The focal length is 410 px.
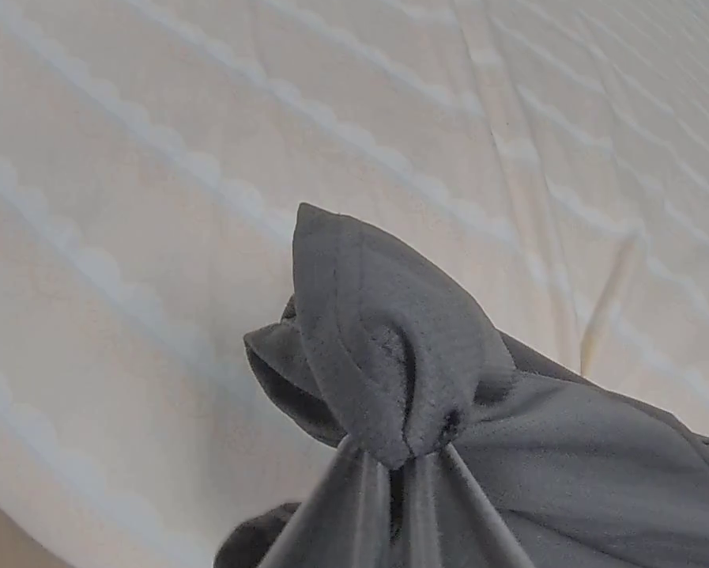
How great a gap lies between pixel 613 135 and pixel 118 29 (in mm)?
419

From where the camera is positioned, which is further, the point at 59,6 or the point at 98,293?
the point at 59,6

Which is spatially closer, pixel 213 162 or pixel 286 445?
pixel 286 445

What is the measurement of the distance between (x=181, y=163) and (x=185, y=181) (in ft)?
0.039

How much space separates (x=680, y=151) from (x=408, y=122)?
32.8 cm

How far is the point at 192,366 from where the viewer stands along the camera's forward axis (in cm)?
18.7

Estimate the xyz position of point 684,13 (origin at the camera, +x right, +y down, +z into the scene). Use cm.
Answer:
(63.0, -50.1, 52.4)

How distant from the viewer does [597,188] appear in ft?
0.952

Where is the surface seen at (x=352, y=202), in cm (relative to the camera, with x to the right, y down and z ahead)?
(-0.1, -4.6, 23.4)

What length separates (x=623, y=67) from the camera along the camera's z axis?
0.368 m

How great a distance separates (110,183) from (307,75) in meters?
0.144

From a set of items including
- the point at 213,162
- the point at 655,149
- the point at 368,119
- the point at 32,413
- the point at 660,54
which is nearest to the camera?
the point at 32,413

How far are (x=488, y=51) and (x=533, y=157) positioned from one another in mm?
111

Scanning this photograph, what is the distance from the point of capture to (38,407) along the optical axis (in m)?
0.163

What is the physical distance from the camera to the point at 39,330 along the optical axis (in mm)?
172

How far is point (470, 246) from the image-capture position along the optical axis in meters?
0.244

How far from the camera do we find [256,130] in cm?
23.3

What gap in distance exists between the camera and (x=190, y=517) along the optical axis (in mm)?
165

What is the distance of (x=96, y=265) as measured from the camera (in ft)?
0.616

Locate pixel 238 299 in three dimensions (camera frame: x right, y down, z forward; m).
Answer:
(-0.057, 0.008, 0.201)

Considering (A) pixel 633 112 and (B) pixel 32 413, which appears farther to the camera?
(A) pixel 633 112

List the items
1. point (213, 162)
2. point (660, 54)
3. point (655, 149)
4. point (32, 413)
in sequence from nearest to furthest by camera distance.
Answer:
point (32, 413), point (213, 162), point (655, 149), point (660, 54)

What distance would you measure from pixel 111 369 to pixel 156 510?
0.065 meters
